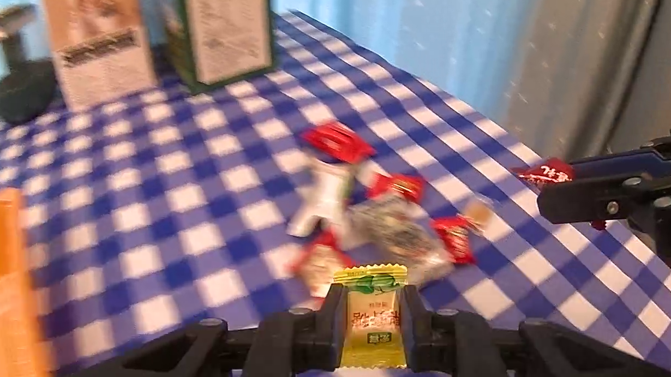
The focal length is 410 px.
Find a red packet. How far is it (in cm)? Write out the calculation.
Pixel: (408, 185)
Endpoints: (372, 184), (422, 190)
Span in the image = √((422 − 372)² + (190 − 184)²) = 50 px
True span ≈ 4.5 cm
Depth = focal length × true span ÷ span in the image = 410 × 4.5 ÷ 50 = 36.9 cm
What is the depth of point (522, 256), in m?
0.328
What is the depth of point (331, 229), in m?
0.299
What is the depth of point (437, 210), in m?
0.361
